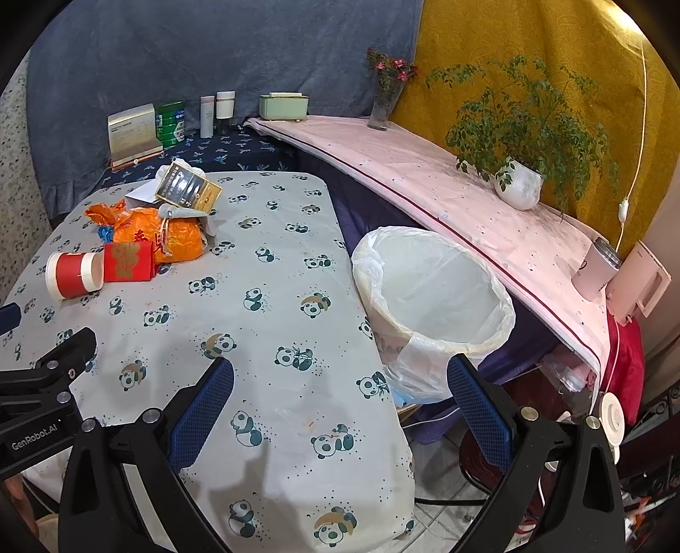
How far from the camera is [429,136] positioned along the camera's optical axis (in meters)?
1.099

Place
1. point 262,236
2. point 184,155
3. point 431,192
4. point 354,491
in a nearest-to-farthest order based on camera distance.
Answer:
point 354,491
point 262,236
point 431,192
point 184,155

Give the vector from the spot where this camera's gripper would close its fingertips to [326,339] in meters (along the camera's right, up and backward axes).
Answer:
(-0.017, -0.019, -0.138)

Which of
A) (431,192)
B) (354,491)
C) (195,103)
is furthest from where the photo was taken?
(195,103)

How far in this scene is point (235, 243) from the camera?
0.355 m

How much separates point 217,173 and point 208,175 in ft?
0.083

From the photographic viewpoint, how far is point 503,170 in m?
0.620

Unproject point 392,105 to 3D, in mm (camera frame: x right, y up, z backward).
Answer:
(253, 895, -1072)

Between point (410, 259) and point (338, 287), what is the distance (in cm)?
20.5

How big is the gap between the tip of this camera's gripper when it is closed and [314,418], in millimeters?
113

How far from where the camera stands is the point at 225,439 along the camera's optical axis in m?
0.177

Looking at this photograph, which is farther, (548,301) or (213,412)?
(548,301)

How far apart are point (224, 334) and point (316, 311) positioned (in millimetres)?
105

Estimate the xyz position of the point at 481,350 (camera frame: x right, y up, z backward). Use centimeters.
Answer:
(16.4, -7.5, -27.2)

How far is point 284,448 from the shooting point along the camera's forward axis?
7.23 inches

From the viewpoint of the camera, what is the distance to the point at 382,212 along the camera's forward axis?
0.738m

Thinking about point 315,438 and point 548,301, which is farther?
point 548,301

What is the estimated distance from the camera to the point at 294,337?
26.4 centimetres

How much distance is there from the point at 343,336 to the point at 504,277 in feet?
0.985

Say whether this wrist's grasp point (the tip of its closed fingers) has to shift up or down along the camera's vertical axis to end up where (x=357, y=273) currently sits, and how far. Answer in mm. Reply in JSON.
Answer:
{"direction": "up", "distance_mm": 52}

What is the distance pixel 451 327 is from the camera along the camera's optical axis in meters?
0.478

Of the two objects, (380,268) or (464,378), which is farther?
(380,268)

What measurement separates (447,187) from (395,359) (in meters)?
0.516

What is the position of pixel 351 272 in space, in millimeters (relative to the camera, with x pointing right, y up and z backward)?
(13, 18, -353)

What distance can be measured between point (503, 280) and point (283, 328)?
0.356 metres

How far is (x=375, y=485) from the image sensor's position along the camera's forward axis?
0.171m

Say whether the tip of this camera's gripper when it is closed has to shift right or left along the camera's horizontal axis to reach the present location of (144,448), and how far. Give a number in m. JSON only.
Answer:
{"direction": "left", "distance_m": 0.055}
